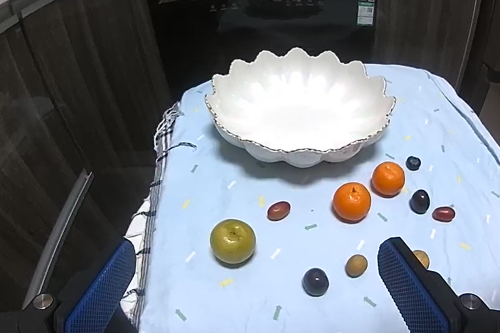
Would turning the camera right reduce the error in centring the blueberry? yes
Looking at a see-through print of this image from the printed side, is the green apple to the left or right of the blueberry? left
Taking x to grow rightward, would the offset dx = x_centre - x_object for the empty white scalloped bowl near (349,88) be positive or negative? negative
